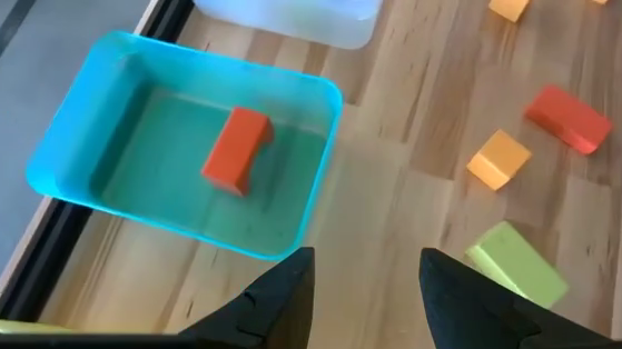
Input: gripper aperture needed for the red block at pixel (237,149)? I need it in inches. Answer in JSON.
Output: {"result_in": 1}
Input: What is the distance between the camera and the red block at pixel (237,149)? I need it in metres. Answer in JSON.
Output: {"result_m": 0.27}
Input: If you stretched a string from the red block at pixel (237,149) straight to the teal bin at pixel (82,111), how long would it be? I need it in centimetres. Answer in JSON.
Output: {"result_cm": 11}
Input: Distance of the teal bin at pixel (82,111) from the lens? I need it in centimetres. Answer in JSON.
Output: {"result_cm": 26}
